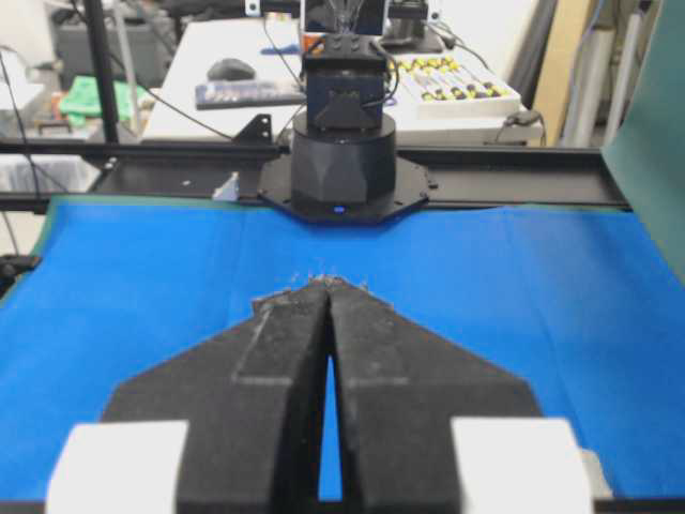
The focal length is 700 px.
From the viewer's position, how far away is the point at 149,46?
9.244 feet

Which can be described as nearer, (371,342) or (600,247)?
(371,342)

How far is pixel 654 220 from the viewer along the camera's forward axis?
2.510 ft

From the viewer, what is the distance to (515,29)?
203.8 cm

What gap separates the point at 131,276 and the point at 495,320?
351mm

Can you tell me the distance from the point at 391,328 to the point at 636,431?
18.72 inches

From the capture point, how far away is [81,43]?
318.0 cm

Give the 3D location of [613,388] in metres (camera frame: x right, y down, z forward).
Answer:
(0.221, 0.097, 0.558)

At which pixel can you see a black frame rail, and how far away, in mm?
(514,182), 885 mm

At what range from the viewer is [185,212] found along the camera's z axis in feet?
2.61

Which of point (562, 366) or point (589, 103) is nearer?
point (562, 366)

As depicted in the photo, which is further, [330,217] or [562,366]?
[330,217]

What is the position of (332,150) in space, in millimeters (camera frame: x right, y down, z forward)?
(-6, -127, 755)

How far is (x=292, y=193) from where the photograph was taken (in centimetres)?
80.5

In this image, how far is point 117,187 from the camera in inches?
33.44

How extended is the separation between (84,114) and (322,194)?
2464 millimetres

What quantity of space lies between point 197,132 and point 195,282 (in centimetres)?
46.0

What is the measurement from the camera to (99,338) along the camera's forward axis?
598 mm
